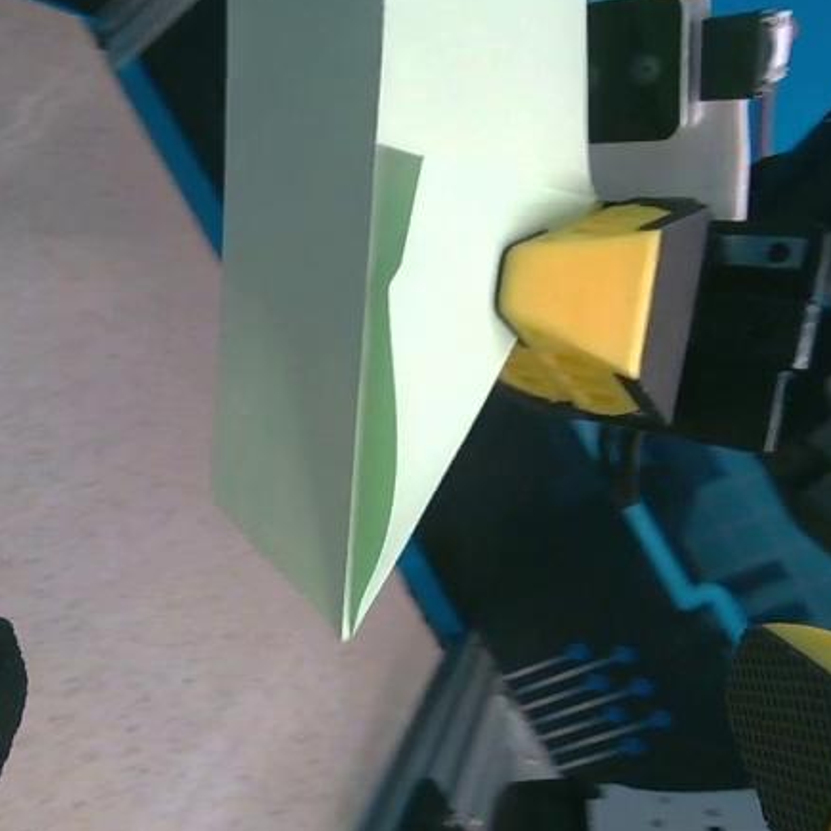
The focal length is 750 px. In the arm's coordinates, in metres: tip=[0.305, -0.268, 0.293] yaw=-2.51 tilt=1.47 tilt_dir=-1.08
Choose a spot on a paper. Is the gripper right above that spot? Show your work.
Paper: pixel (409, 58)
Spot straight below the gripper: left of the image
Error right in the image ≈ -0.037 m (as if seen from straight overhead; perspective puts the point's pixel right of the landing spot)
Error up in the image ≈ 0.085 m
Image right, in the arm's axes = (cos(yaw), sin(yaw)) = (cos(-2.51), sin(-2.51)) = (-0.807, -0.590)
Image up, in the arm's axes = (-sin(yaw), cos(yaw)) = (0.590, -0.807)
Move = error right × image right + error up × image up = -0.037 × (-0.807, -0.590) + 0.085 × (0.590, -0.807) = (0.080, -0.047) m
Target = tip + move = (0.305, -0.268) + (0.080, -0.047) = (0.385, -0.315) m
Length of the move = √(0.080² + (-0.047)²) = 0.093 m
Lined up (within 0.02 m)? 0.093 ≥ 0.02, so no
